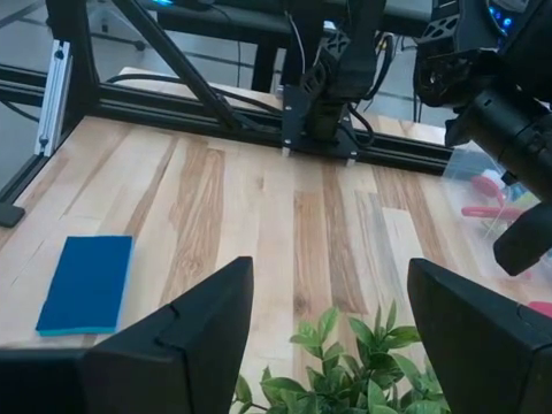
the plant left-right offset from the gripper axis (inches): right 1.0
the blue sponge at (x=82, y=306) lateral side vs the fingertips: left
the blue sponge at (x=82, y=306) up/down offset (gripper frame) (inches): down 5.9
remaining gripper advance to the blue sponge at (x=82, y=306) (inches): 7.6
